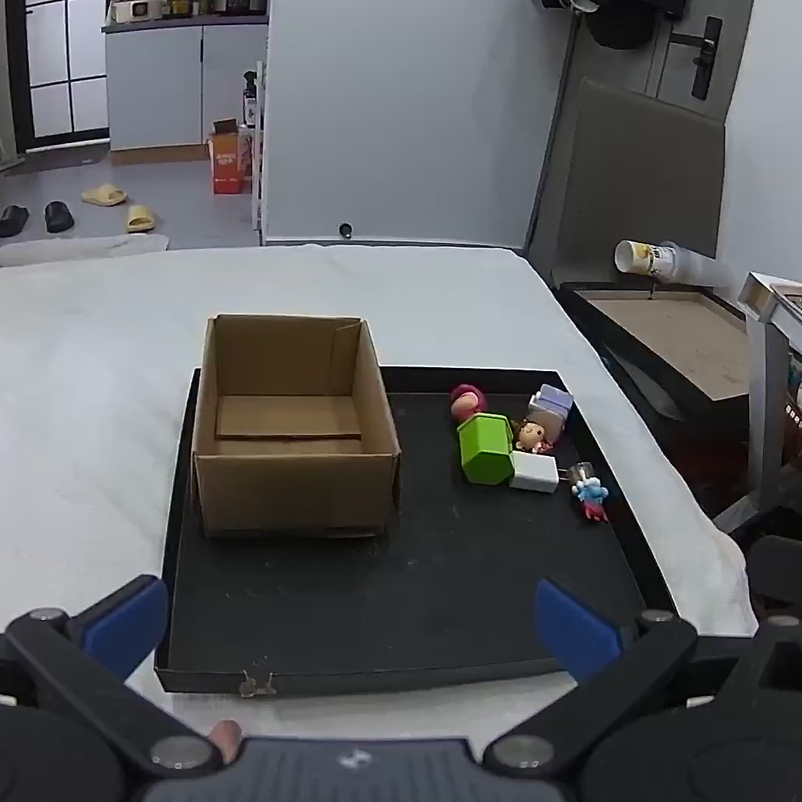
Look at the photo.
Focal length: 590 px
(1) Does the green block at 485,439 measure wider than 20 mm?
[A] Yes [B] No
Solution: [A]
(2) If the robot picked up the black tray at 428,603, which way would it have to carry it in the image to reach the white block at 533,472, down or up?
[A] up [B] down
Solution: [A]
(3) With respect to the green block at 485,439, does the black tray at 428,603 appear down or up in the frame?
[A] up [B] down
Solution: [B]
